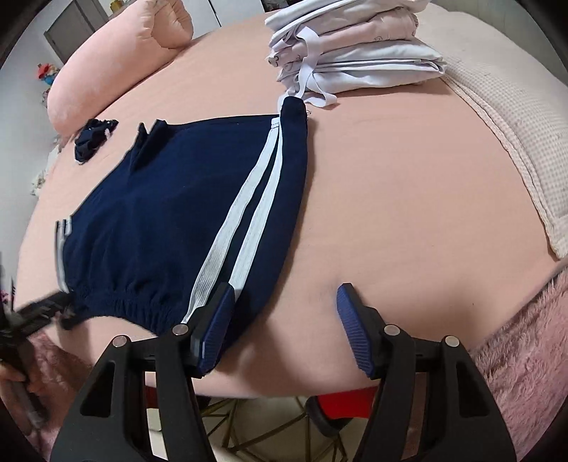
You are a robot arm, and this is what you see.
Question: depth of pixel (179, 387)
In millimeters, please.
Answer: 46

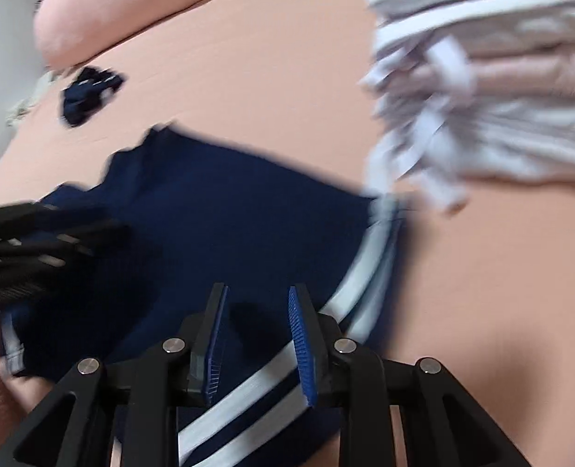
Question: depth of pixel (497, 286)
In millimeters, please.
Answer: 137

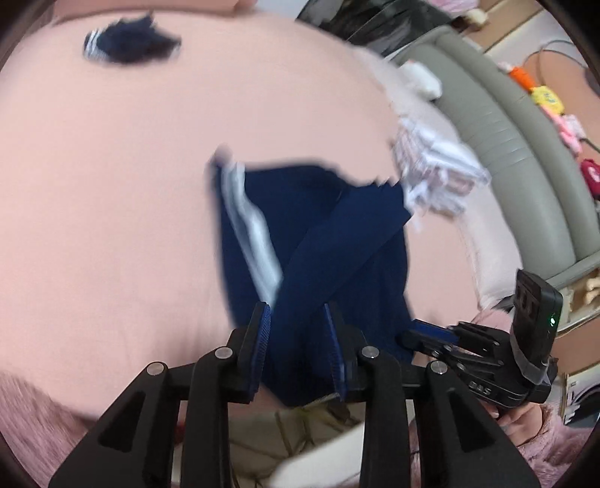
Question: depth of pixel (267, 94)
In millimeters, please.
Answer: 315

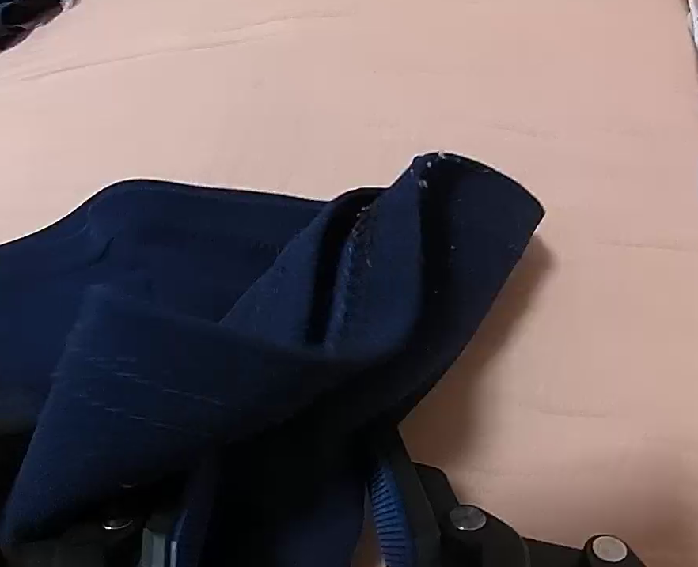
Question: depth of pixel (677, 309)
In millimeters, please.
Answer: 137

